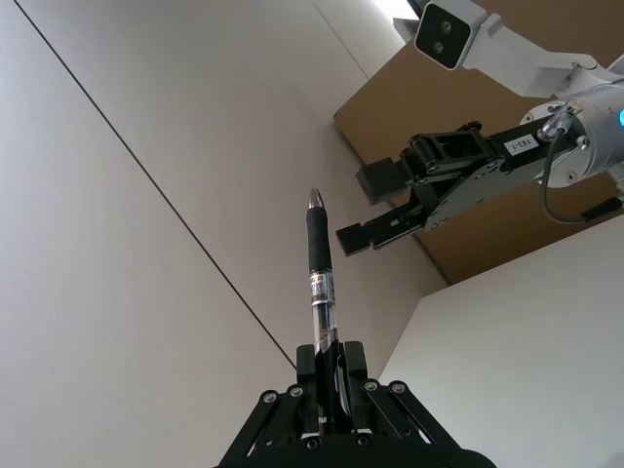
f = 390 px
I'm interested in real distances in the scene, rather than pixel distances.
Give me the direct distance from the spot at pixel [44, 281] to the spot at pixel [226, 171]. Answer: 34.6 centimetres
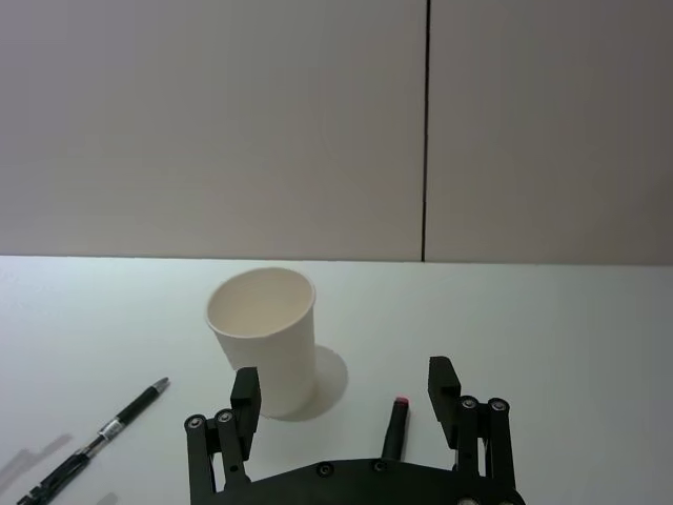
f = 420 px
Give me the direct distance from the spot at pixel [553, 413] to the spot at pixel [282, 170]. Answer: 38.4 centimetres
